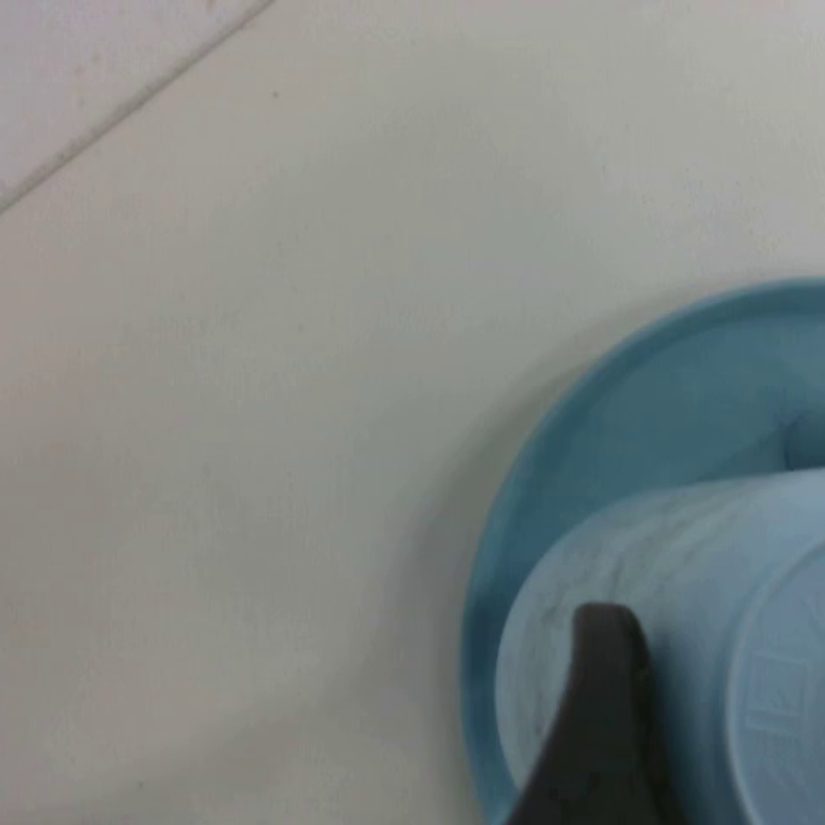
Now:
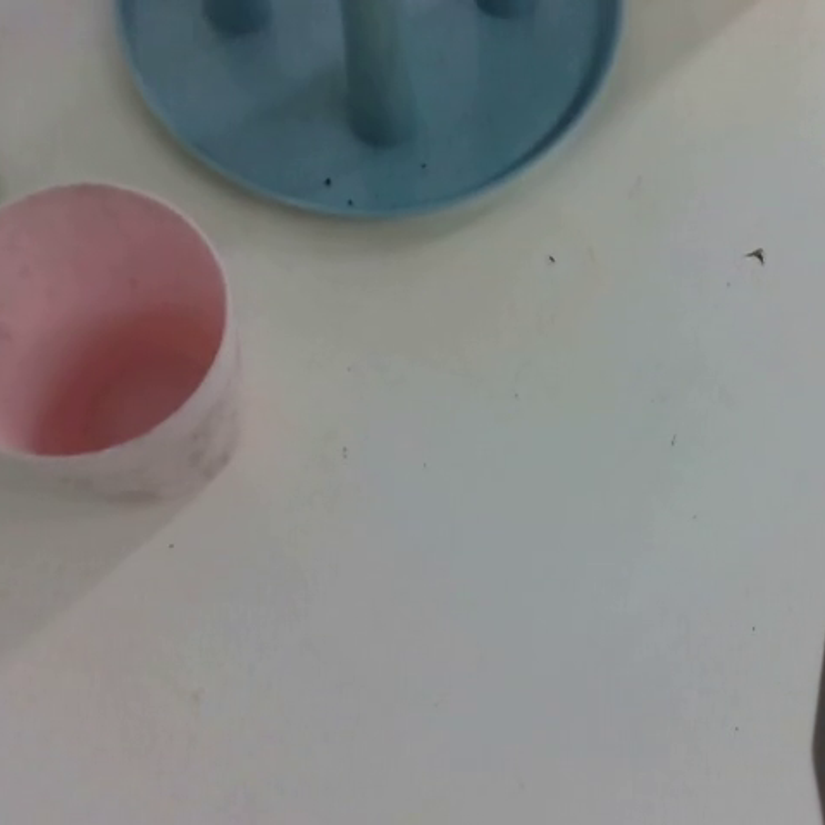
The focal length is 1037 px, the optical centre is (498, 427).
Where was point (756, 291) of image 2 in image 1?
out of view
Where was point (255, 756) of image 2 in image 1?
out of view
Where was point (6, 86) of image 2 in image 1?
[294, 754]
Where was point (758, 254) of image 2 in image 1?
out of view
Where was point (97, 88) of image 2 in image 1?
[427, 765]
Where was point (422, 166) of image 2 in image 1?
out of view
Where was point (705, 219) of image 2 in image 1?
out of view
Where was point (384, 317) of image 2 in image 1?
out of view
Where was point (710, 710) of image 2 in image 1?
out of view
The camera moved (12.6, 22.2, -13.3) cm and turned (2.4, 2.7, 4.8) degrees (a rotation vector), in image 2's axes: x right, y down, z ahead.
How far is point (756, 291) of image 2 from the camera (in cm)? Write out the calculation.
Same point in image 1: out of view, so can't triangulate
Estimated depth: about 37.6 cm
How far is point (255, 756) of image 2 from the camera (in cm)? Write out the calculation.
Same point in image 1: out of view, so can't triangulate
Estimated depth: about 31.8 cm
